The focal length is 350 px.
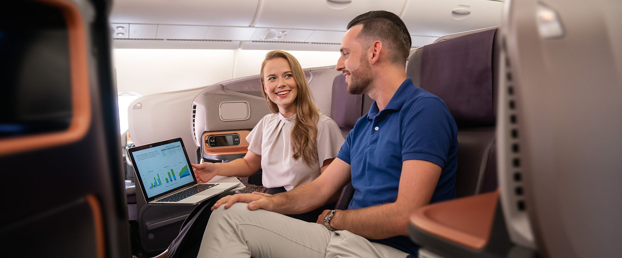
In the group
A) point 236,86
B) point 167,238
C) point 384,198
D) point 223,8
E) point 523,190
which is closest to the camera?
point 523,190

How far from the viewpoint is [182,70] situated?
6145 millimetres

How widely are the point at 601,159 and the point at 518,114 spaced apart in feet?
0.62

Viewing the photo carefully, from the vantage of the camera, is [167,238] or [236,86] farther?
[236,86]

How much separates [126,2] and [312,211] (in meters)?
2.99

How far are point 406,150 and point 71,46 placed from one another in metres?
0.91

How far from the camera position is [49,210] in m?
0.30

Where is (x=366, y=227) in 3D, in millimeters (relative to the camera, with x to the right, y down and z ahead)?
(171, 303, 1084)

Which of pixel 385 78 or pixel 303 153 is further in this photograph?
pixel 303 153

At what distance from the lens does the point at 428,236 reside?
0.41m

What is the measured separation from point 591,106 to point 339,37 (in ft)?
16.2

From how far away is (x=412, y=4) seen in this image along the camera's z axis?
412 centimetres

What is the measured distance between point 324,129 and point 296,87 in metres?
0.32

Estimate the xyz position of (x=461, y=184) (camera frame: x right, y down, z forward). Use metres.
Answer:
(0.49, 0.18, 1.15)

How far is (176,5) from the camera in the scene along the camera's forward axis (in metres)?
3.56

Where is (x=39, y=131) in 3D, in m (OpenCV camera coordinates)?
(-0.22, 0.00, 0.28)

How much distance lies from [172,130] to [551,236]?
3.43 m

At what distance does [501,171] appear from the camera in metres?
0.37

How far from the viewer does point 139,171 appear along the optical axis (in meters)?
1.54

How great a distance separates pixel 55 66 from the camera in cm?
29

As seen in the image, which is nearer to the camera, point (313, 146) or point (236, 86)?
point (313, 146)

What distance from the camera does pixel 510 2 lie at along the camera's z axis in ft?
1.21

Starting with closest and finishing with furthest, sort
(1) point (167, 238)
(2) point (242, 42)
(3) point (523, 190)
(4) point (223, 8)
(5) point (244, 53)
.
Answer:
(3) point (523, 190) → (1) point (167, 238) → (4) point (223, 8) → (2) point (242, 42) → (5) point (244, 53)
